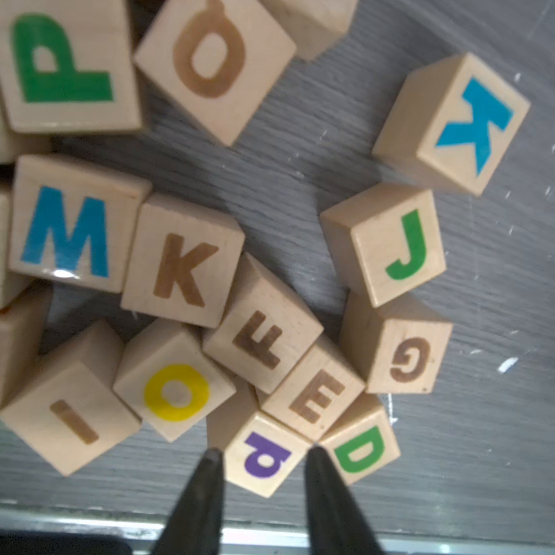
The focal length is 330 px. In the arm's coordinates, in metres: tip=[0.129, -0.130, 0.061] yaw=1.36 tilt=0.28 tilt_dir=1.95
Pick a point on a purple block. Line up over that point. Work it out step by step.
Purple block: pixel (264, 466)
Where the gripper would land: (241, 417)
Offset right in the picture ≈ 0.008 m
Offset up in the picture ≈ -0.021 m
Picture right, in the arm's axes = (cos(yaw), sin(yaw)) = (cos(1.36), sin(1.36)) = (0.209, 0.978)
Picture up, in the arm's axes = (-sin(yaw), cos(yaw)) = (-0.978, 0.209)
Move = offset right × picture right + offset up × picture up = 0.008 × (0.209, 0.978) + (-0.021) × (-0.978, 0.209) = (0.022, 0.003) m
New position = tip + move = (0.129, -0.130) + (0.022, 0.003) = (0.151, -0.127) m
Length of the move = √(0.022² + 0.003²) = 0.022 m
Already lined up (within 0.02 m)? 0.022 ≥ 0.02, so no
